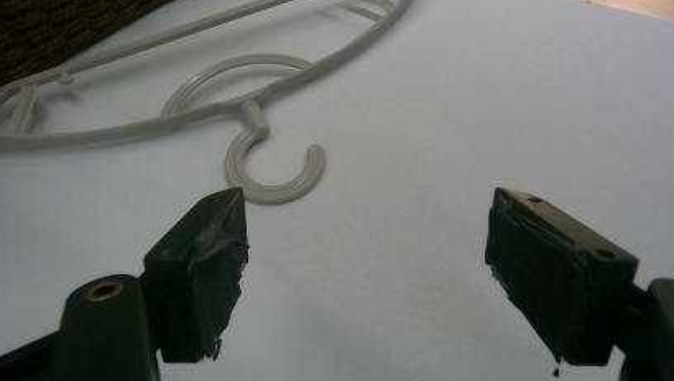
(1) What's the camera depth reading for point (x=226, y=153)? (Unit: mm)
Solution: Roughly 244 millimetres.
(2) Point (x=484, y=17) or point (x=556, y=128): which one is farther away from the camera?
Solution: Point (x=484, y=17) lies farther out.
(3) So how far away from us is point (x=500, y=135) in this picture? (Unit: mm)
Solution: Approximately 245 millimetres.
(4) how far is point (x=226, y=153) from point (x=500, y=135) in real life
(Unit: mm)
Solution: About 189 millimetres, straight-line.
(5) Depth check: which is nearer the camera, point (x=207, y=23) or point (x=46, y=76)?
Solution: The closer one is point (x=46, y=76).
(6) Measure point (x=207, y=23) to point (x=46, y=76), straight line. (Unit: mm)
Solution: 135 millimetres
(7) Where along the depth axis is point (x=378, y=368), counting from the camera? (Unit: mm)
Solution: The depth is 169 millimetres.
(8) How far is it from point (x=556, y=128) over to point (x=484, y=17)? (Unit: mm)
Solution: Looks like 137 millimetres.
